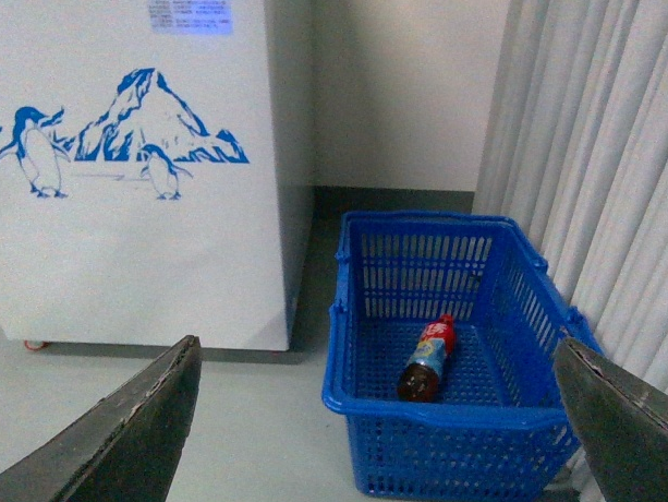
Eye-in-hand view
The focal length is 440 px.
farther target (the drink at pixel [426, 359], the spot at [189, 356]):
The drink at pixel [426, 359].
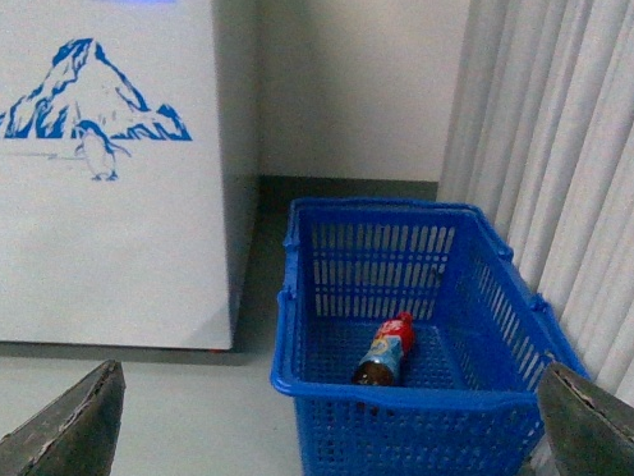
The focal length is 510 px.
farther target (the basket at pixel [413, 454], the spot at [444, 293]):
The spot at [444, 293].
